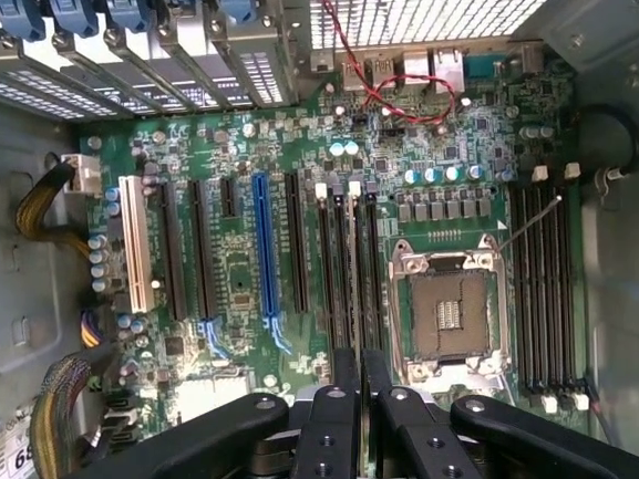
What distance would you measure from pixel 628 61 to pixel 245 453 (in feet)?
0.87

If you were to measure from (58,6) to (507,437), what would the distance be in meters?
0.20

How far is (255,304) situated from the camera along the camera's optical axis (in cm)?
29.1

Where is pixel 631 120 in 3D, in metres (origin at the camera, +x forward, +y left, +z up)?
(0.234, -0.171, 0.065)

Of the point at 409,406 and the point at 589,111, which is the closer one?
the point at 409,406

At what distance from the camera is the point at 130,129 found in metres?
0.28

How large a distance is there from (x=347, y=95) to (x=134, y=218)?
0.16m

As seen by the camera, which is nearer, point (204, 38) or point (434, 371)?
point (204, 38)

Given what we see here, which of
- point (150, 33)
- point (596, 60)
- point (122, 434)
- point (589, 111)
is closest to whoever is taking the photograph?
point (150, 33)

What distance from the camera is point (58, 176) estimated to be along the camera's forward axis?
227 mm

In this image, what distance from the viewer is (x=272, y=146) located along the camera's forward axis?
28.5cm

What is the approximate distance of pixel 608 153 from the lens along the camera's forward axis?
25.5cm

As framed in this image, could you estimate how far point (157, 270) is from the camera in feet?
0.95

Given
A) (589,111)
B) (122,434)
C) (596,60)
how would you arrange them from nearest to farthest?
1. (596,60)
2. (589,111)
3. (122,434)

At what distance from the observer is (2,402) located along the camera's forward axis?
0.706 feet

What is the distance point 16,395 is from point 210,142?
17.9 centimetres

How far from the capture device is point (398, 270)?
285 millimetres

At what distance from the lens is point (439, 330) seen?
0.946ft

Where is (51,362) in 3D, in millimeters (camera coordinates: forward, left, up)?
(253, 157, -72)

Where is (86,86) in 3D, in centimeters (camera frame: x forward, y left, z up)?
(21.6, 11.6, 7.6)

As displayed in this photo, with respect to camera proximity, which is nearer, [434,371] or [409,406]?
[409,406]

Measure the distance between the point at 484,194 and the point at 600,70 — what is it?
3.76 inches

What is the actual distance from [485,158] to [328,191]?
0.11m
